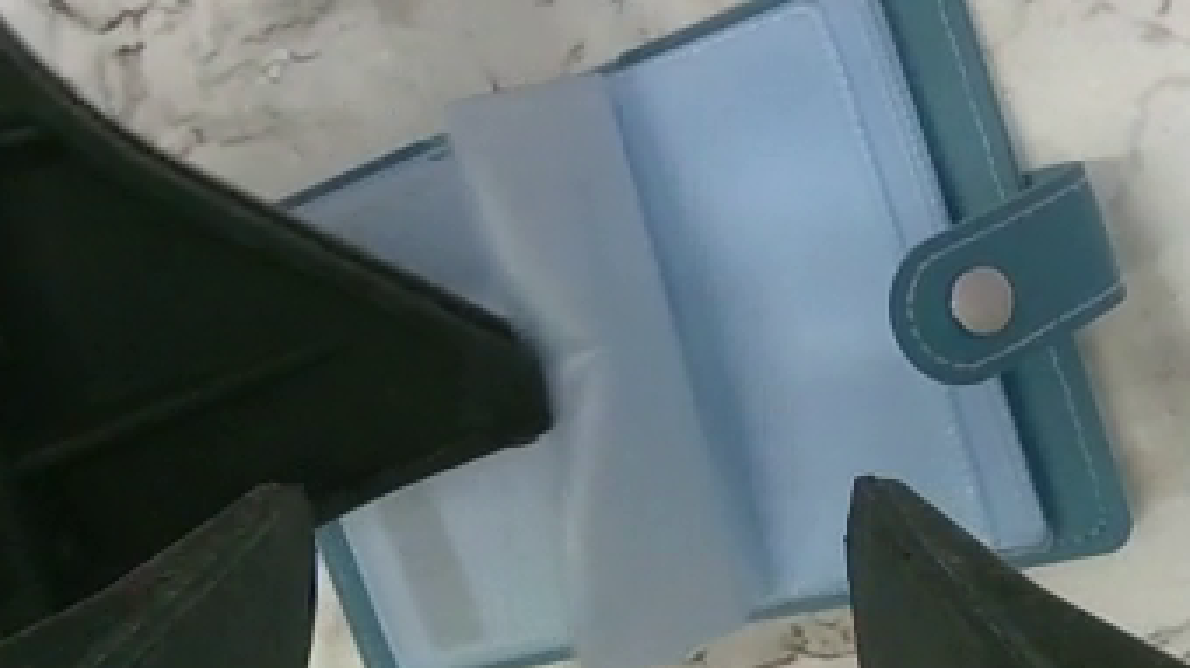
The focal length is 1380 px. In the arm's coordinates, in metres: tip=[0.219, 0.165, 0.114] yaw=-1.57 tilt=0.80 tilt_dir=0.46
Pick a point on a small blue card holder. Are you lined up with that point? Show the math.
Small blue card holder: at (1030, 225)
Where the gripper would land if lowered vertically: (842, 355)
Gap right in the picture ≈ 0.035 m
Gap up in the picture ≈ 0.026 m
Picture right, in the arm's axes = (cos(yaw), sin(yaw)) = (cos(-1.57), sin(-1.57)) = (0.001, -1.000)
Picture up, in the arm's axes = (-sin(yaw), cos(yaw)) = (1.000, 0.001)
Move = gap right * picture right + gap up * picture up = 0.035 * (0.001, -1.000) + 0.026 * (1.000, 0.001) = (0.026, -0.035) m
Target = tip + move = (0.219, 0.165) + (0.026, -0.035) = (0.245, 0.130) m
Distance to move = sqrt(0.026^2 + (-0.035)^2) = 0.044 m
Lined up (within 0.02 m)? 0.044 >= 0.02, so no
